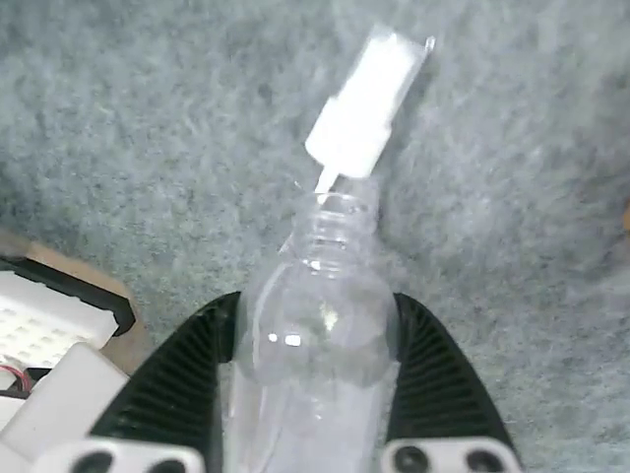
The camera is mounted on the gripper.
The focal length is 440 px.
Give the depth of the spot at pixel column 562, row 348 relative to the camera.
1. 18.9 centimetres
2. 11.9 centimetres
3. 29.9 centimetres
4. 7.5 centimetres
1
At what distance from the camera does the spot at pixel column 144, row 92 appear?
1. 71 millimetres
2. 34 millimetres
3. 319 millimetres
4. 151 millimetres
4
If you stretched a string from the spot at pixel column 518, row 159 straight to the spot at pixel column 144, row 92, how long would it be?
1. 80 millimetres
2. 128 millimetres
2
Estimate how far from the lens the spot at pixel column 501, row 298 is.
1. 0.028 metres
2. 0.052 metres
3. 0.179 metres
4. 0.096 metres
3
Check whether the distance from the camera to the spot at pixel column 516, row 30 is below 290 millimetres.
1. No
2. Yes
2
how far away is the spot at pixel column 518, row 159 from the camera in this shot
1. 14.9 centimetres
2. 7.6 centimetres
1
